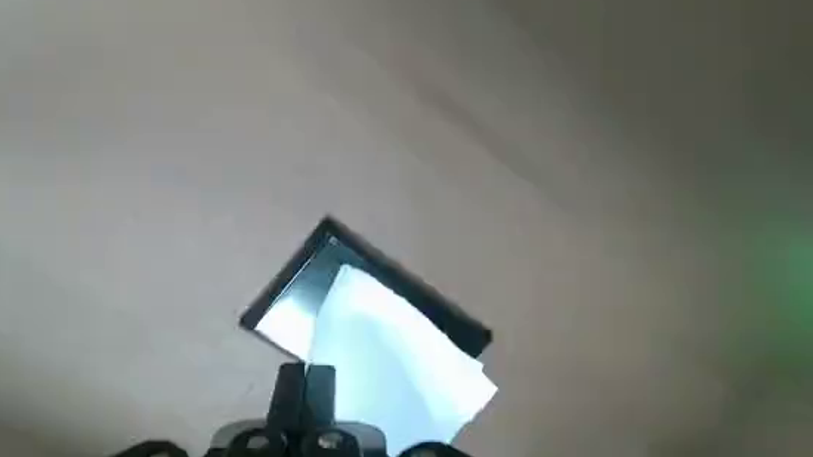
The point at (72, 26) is 0.0 in above the table.
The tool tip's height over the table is 13.6 in.
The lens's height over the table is 18.7 in.
